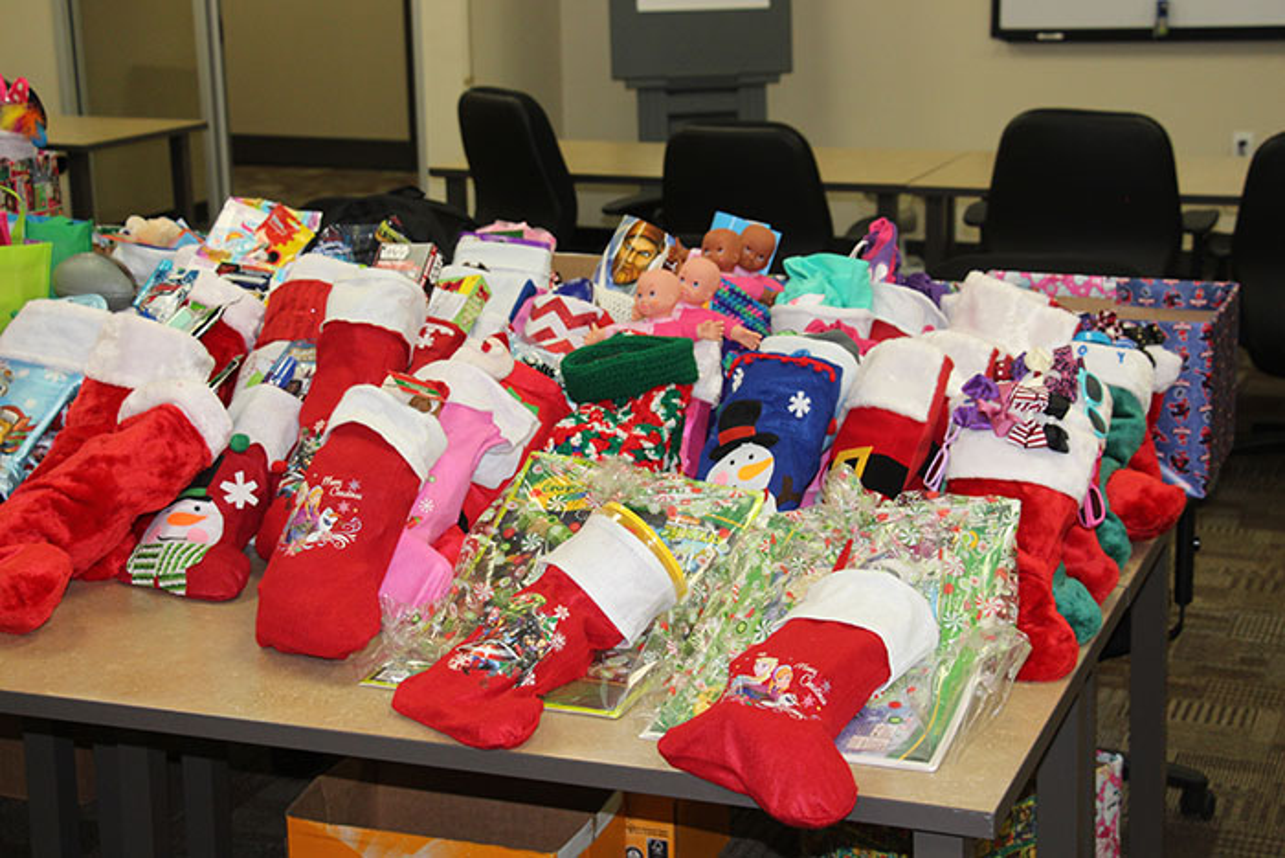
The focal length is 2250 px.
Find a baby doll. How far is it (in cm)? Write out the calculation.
Pixel: (658, 311)
Opposite edges: (590, 329), (720, 322)
Size in pixels = √((720 − 590)² + (329 − 322)²) = 130 px
Physical size ≈ 17.4 cm
Depth = focal length × physical size / size in pixels = 2250 × 17.4 / 130 = 301.2 cm
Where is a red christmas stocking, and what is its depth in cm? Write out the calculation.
Pixel: (347, 364)
Opposite edges: (256, 548), (395, 276)
Size in pixels = √((395 − 256)² + (548 − 276)²) = 305 px
Physical size ≈ 38.6 cm
Depth = focal length × physical size / size in pixels = 2250 × 38.6 / 305 = 284.8 cm
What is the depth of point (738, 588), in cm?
252.0
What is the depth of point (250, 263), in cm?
319.4
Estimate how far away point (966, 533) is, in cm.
250.3
